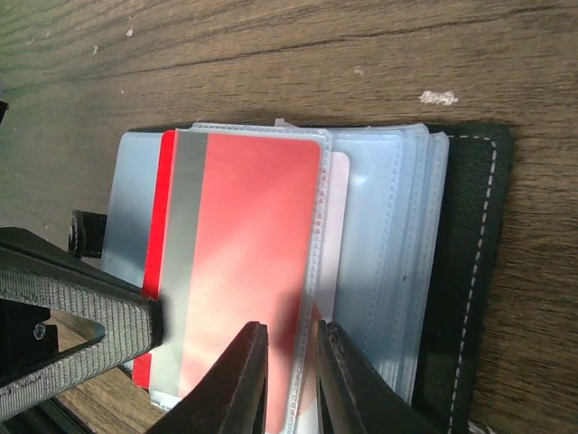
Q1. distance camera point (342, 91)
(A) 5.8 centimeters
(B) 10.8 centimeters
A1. B

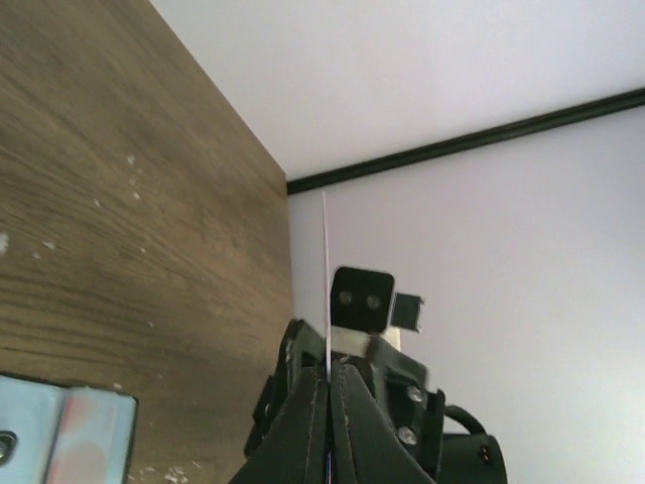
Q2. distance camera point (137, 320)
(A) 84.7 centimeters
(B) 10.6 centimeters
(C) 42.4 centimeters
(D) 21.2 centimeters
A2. C

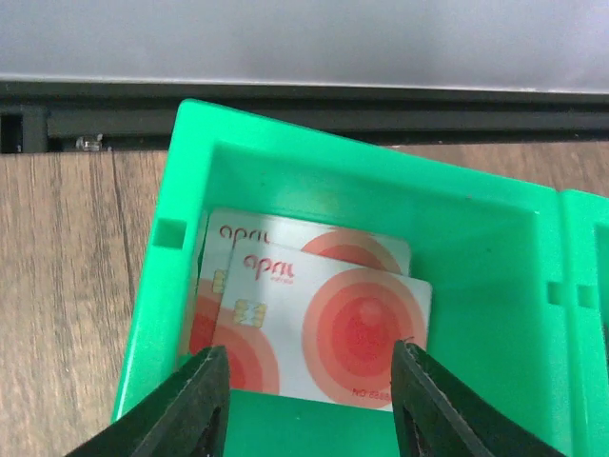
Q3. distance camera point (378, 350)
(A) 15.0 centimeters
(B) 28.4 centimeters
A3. A

